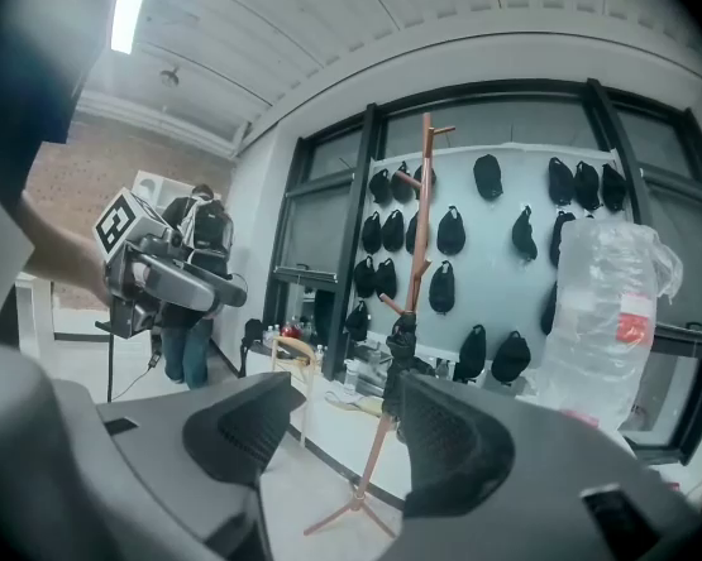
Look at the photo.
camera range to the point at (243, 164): 2.12 m.
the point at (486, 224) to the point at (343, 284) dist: 0.92 m.
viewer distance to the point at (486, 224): 0.88 m.
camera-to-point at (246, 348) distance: 1.50 m.
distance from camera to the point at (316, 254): 1.52 m.
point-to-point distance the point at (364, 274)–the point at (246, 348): 1.23 m.
